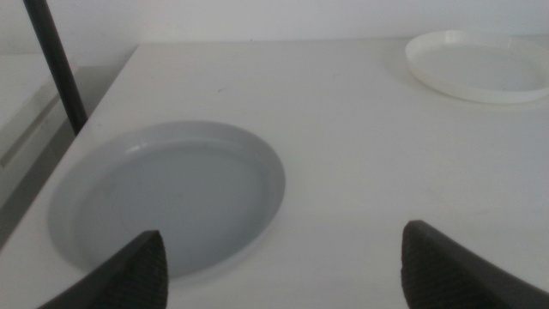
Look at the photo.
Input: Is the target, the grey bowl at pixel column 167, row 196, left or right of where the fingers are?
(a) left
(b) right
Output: a
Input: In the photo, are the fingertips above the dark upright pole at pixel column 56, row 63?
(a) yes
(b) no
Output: b
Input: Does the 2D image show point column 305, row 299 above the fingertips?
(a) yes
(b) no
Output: b
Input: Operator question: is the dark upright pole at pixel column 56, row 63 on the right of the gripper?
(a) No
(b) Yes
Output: a
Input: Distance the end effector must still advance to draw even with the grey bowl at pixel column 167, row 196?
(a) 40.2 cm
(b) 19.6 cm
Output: b
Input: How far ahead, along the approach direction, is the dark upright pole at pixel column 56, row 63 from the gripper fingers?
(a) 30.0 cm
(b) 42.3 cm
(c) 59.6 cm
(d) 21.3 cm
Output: a
